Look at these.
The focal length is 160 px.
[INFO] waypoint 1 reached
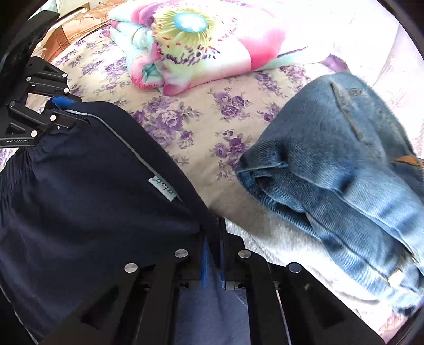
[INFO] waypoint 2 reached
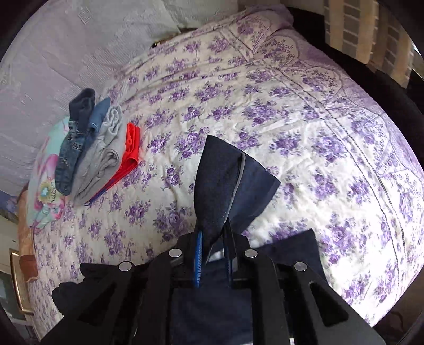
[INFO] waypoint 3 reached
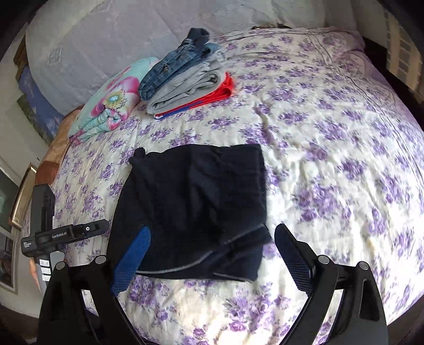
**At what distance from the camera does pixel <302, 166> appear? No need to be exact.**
Somewhere near 231 mm.

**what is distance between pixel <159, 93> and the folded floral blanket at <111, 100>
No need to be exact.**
207 mm

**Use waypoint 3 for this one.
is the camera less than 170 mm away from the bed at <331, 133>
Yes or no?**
No

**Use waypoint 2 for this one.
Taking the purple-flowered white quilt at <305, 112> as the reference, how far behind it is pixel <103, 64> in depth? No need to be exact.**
Close to 93 mm.

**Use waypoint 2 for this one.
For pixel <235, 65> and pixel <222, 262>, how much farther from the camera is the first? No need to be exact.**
Around 185 mm, I think.

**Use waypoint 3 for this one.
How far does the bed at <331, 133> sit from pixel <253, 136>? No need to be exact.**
Approximately 160 mm.

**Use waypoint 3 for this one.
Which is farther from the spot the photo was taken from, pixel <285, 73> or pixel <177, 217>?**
It's pixel <285, 73>.

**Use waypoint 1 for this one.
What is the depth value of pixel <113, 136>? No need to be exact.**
Close to 147 mm.

